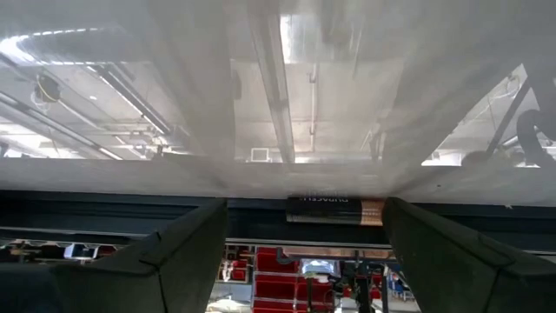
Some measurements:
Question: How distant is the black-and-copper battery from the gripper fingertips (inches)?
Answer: 0.3 inches.

